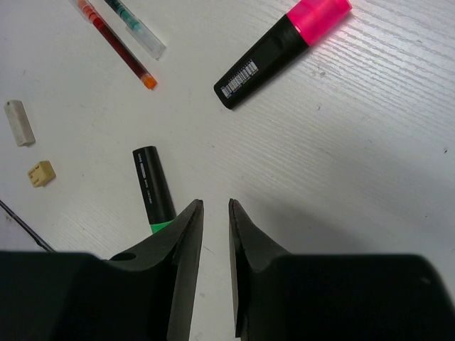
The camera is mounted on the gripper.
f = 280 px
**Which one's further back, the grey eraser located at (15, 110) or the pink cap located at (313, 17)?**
The grey eraser, by depth.

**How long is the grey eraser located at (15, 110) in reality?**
Maybe 58 millimeters.

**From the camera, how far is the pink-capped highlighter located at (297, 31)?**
179 millimeters or so.

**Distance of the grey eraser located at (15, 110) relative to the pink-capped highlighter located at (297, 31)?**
Around 345 millimeters.

